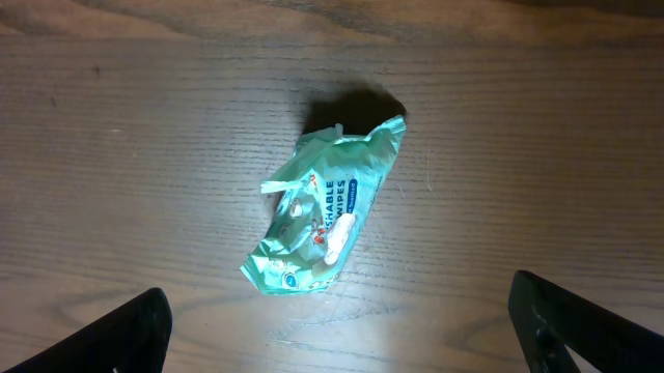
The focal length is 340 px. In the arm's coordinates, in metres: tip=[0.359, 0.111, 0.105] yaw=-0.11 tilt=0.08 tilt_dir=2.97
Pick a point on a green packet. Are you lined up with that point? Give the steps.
Green packet: pixel (333, 175)
Where the gripper would land: (341, 198)
Offset right in the picture ~ -0.004 m
Offset up in the picture ~ 0.011 m
Picture right, in the arm's axes = (cos(yaw), sin(yaw)) = (cos(-0.11), sin(-0.11)) = (0.994, -0.110)
Picture up, in the arm's axes = (-sin(yaw), cos(yaw)) = (0.110, 0.994)
Move = offset right * picture right + offset up * picture up = -0.004 * (0.994, -0.110) + 0.011 * (0.110, 0.994) = (-0.003, 0.011) m
Goal = tip + move = (0.359, 0.111) + (-0.003, 0.011) = (0.356, 0.122) m
Length of the move = sqrt((-0.003)**2 + 0.011**2) = 0.011 m
Lined up (within 0.02 m)? 0.011 < 0.02, so yes
